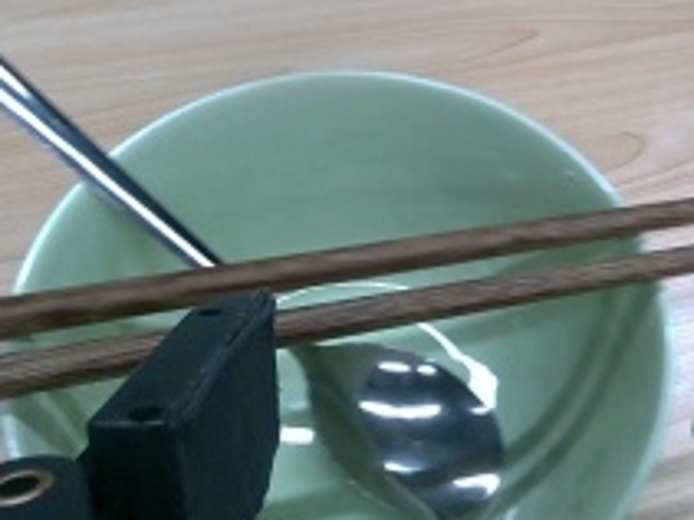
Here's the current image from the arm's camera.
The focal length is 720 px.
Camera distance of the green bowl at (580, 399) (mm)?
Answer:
150 mm
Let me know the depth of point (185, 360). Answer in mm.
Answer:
81 mm
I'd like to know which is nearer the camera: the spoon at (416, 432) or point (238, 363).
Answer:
point (238, 363)
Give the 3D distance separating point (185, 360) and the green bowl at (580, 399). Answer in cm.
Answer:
9.9 cm
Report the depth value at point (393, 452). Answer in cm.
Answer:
15.2 cm
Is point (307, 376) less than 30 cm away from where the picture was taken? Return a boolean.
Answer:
true
